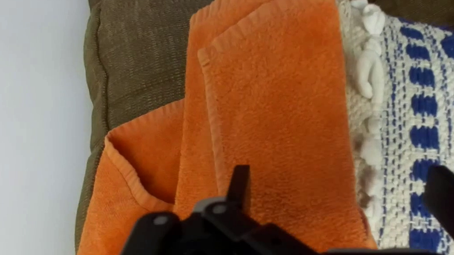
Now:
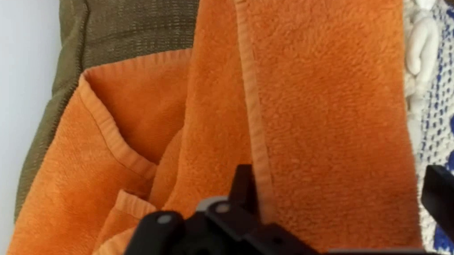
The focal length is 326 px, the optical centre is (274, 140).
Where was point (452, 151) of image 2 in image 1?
[416, 161]
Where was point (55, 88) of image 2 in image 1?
[92, 145]
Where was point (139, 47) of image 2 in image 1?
[150, 102]
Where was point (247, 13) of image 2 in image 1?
[211, 74]
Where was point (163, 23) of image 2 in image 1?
[167, 77]
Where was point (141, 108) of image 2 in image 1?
[157, 157]
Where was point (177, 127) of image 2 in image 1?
hidden
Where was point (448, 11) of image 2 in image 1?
[402, 29]
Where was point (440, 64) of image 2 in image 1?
[394, 84]
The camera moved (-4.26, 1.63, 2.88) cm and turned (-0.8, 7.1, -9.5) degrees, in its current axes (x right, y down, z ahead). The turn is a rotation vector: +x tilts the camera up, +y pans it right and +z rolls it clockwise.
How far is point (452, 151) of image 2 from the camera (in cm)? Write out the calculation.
Same point in image 1: (416, 161)
Lens distortion: small
Without the rotation = (416, 161) rotated by (0.8, -7.1, 9.5) degrees = (365, 175)
Disparity in x = 365 - 452 = -87 px
Pixels from centre = 365 - 274 = 91 px
Depth = (focal length * move right - pixels from centre * move ahead) / disparity = (326 * (-4.26) - 91 * 2.88) / (-87) = (-1388.76 - 262.08) / (-87) = -1650.84 / (-87) = 19.0 cm
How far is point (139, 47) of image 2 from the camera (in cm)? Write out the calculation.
Same point in image 1: (150, 102)
Lens distortion: small
Without the rotation = (150, 102) rotated by (0.8, -7.1, 9.5) degrees = (110, 71)
Disparity in x = 110 - 139 = -29 px
Pixels from centre = 110 - 274 = -164 px
Depth = (focal length * move right - pixels from centre * move ahead) / disparity = (326 * (-4.26) - (-164) * 2.88) / (-29) = (-1388.76 - (-472.32)) / (-29) = -916.44 / (-29) = 31.6 cm
